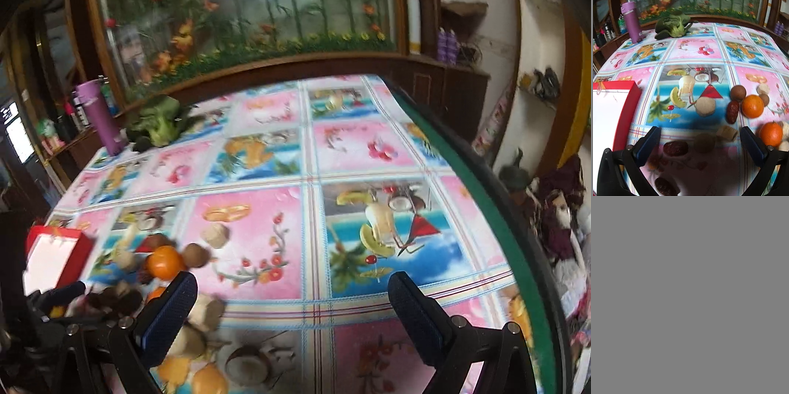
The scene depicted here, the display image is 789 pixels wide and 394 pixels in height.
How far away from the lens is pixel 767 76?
0.151 m

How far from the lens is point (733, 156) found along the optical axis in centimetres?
8.5

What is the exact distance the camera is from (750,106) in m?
0.095

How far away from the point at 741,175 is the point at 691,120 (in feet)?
0.309

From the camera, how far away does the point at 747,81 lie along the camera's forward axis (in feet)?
0.474

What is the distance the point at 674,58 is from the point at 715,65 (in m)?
0.090

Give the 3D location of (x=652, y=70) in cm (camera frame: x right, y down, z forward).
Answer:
(-7.8, -5.5, 17.8)

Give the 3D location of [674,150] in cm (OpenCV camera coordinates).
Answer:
(-1.7, 5.2, 8.5)

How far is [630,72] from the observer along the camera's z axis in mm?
187

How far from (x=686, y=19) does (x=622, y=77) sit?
0.879 feet

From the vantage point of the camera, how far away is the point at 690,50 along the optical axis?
212mm

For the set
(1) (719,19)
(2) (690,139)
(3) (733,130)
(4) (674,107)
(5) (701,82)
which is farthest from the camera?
(1) (719,19)

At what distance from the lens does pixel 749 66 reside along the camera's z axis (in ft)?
0.552

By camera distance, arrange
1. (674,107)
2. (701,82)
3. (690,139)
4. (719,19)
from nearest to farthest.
(690,139) → (674,107) → (701,82) → (719,19)

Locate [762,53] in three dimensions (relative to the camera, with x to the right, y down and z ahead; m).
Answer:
(0.218, -0.141, 0.210)

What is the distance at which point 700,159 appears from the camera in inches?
3.48

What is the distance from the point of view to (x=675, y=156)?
0.301 ft

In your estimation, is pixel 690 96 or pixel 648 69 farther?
pixel 648 69

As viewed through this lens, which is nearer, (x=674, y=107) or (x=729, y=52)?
(x=674, y=107)

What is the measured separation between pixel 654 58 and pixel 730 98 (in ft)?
0.628

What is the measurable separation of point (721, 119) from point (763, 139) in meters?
0.059

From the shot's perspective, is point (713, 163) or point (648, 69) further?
point (648, 69)

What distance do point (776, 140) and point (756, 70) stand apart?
15.2 centimetres
